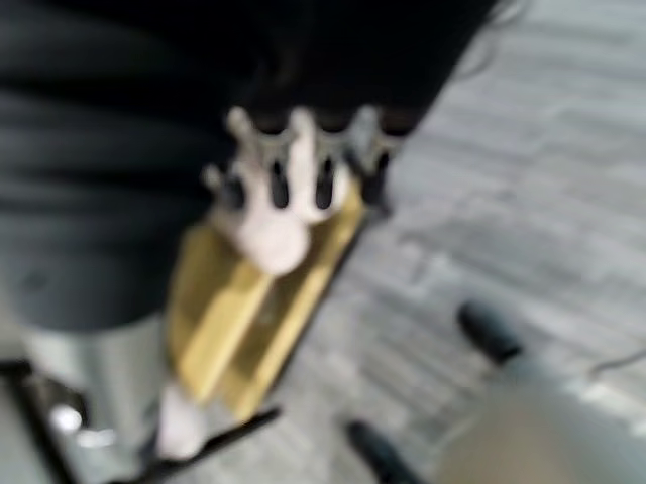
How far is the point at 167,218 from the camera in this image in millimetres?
103

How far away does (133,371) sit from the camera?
16.1 centimetres

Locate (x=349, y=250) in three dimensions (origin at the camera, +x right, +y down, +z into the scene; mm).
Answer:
(95, -16, 722)

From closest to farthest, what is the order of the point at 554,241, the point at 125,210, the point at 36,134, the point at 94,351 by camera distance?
the point at 36,134, the point at 125,210, the point at 94,351, the point at 554,241

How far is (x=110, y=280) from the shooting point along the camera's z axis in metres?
0.114

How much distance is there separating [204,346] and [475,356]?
49.1 cm

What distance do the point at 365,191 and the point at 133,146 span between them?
0.103 m

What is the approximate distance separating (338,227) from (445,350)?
1.041ft

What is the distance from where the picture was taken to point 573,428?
234 mm

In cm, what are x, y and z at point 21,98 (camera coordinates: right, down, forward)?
(-6.0, -3.3, 6.6)

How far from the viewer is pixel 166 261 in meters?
0.122

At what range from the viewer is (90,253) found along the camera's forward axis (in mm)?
103

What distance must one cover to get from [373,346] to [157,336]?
58.1 cm

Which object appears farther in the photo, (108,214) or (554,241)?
(554,241)

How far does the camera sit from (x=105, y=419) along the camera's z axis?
0.575ft

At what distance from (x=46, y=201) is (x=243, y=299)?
1.438 ft

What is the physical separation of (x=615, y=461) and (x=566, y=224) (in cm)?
47.4

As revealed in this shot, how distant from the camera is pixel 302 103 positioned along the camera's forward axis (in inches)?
3.01

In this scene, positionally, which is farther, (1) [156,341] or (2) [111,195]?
(1) [156,341]

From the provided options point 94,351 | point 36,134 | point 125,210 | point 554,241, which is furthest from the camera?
point 554,241

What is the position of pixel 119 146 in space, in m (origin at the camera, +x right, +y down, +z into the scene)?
(-0.046, -0.027, 0.079)

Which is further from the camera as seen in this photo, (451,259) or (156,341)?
(451,259)

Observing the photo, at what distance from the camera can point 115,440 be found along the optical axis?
0.618ft
